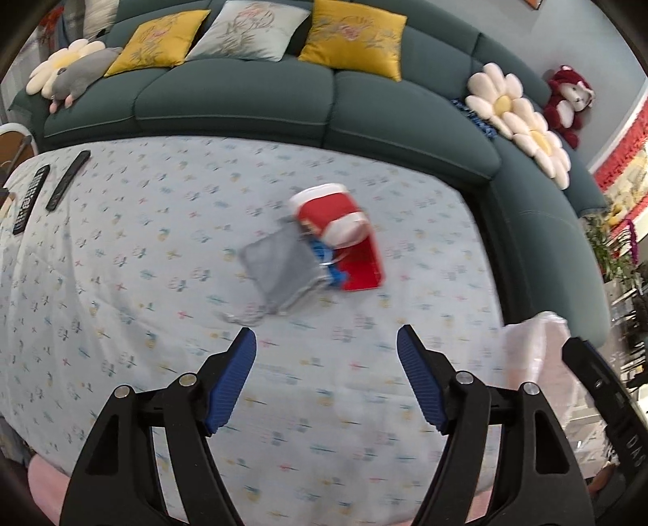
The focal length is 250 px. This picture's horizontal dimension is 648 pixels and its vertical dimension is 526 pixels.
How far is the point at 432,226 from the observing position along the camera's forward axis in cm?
38.1

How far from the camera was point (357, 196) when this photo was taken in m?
0.37

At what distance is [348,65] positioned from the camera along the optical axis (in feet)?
2.59

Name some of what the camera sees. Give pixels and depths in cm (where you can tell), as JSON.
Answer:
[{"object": "white-lined trash bin", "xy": [535, 344]}, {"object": "pale flowered cloth", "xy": [142, 283], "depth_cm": 23.7}, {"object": "blue scrap", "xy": [324, 259], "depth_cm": 27.7}, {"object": "grey face mask", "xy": [280, 269], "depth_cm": 28.5}, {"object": "red carton", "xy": [363, 263], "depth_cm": 29.7}, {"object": "teal corner sofa", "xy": [243, 93], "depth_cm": 61.3}]

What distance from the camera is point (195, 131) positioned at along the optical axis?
661 millimetres

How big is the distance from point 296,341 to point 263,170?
25.8 cm

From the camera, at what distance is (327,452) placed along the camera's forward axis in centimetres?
19.8

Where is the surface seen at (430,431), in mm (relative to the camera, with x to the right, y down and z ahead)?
(124, 198, 224)

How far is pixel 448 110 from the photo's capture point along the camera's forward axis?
0.79 meters

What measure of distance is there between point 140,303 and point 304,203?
0.23m

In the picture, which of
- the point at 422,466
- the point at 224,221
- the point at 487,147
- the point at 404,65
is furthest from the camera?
the point at 404,65

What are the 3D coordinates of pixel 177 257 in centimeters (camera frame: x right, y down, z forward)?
(-17.7, -0.7, 26.4)

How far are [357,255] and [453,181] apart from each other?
0.80m

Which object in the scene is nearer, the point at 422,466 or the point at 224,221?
the point at 422,466

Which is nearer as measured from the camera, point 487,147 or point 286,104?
point 286,104

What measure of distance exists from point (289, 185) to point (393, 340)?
0.26 metres

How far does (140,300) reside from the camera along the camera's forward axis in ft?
0.74

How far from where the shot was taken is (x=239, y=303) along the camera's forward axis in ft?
0.84
